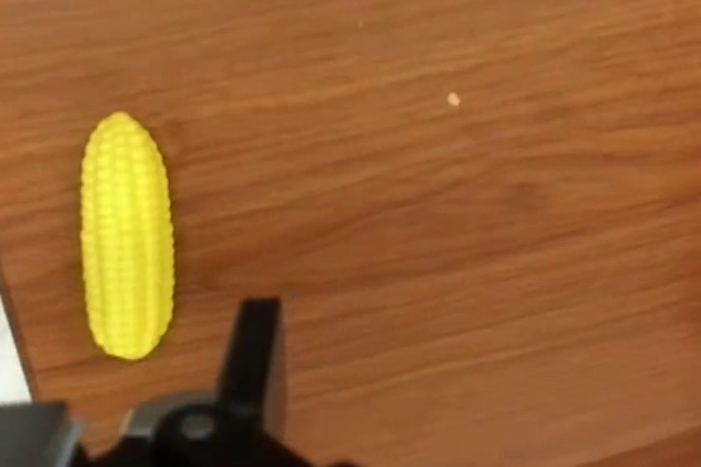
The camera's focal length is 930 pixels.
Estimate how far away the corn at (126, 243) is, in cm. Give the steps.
True size ~ 9.5 cm
Edge pixels: (120, 113), (132, 360)
Apparent size = sqrt((132 - 120)**2 + (360 - 113)**2) = 247 px
Depth = focal length * true size / apparent size = 930 * 9.5 / 247 = 35.8 cm
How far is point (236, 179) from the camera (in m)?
0.369
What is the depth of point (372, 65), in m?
0.369
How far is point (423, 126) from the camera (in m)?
0.379
